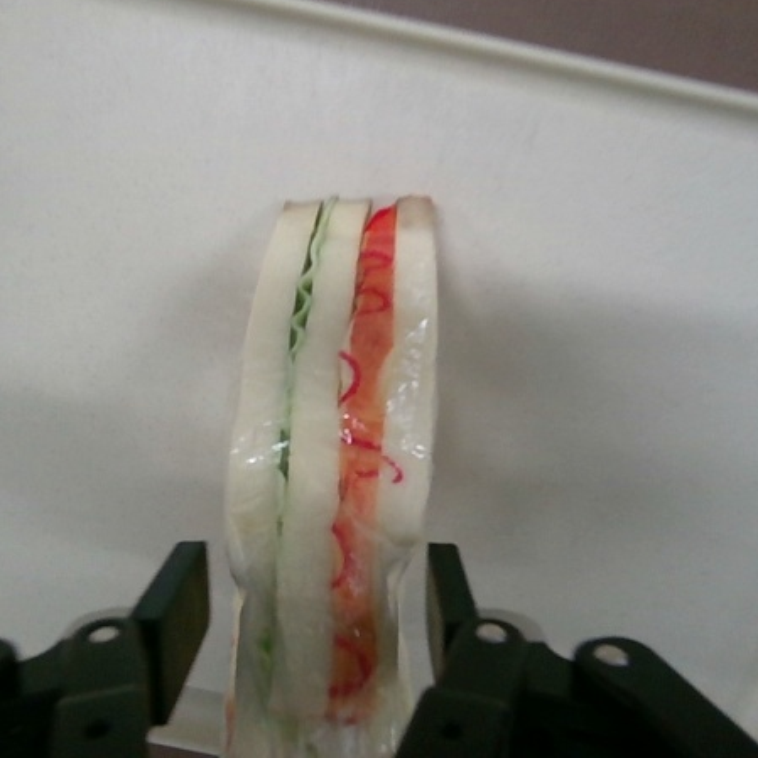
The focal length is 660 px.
**how much to move the arm left or right and up or down so it lines up with the triangular pale-bread sandwich seen at (340, 470)
Measure in metres. Use signs: + is right and up.**
(0.005, 0.029)

